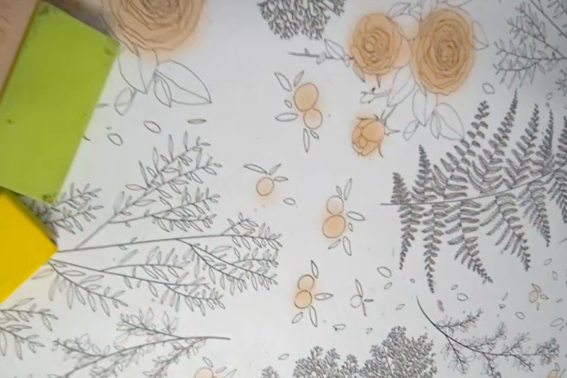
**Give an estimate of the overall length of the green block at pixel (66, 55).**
~2.4 in

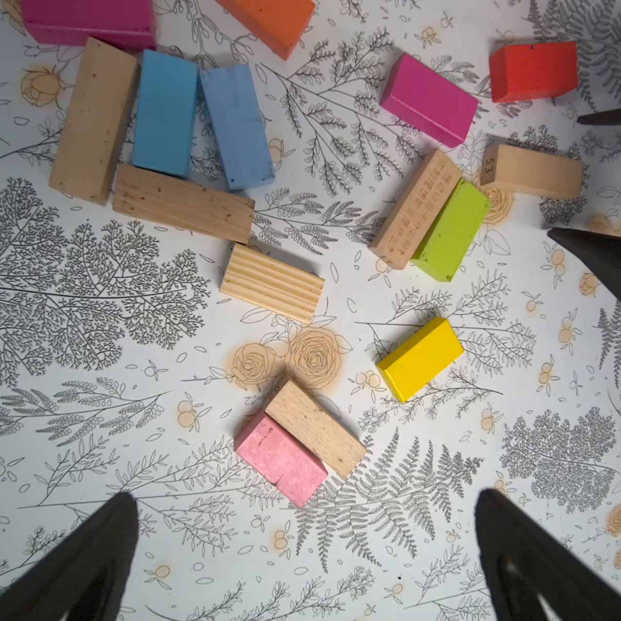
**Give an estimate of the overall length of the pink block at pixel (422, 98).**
~2.5 in

